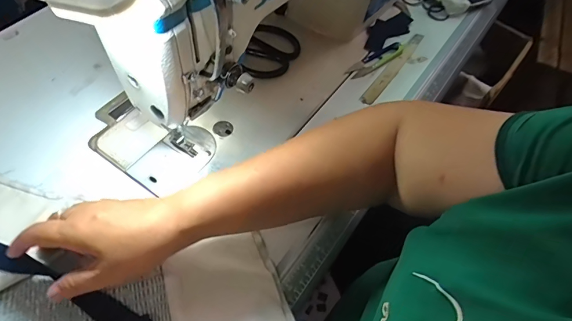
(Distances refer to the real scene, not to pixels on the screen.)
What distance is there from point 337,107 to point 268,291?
248 mm

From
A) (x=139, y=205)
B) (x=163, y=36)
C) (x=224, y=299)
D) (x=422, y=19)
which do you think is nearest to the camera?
(x=163, y=36)

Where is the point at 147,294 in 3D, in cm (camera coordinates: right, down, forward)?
(-12.8, 12.4, 36.9)

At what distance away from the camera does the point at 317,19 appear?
0.566 metres

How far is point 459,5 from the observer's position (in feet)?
1.995

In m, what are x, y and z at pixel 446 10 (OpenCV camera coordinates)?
(0.243, -0.228, 0.604)

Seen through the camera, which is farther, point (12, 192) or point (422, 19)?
point (422, 19)

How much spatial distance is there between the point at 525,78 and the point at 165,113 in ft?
2.889

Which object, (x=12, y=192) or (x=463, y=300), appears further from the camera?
(x=12, y=192)

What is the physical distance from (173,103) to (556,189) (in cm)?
29.0

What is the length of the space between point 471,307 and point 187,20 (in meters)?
0.276

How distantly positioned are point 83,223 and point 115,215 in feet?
0.083

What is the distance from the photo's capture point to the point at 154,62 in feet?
1.029

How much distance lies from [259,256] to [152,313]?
0.359ft

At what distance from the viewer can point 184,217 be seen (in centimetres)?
31.7

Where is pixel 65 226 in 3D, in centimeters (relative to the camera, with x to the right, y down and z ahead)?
(-17.6, 5.3, 32.0)

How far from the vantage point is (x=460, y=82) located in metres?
0.822

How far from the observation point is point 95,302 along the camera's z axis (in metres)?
0.353

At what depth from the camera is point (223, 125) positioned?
485 mm

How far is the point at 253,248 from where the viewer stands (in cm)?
40.2

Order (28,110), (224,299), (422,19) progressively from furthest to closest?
(422,19) > (28,110) > (224,299)

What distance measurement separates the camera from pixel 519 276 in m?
0.231

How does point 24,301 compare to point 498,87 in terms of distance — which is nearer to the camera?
point 24,301
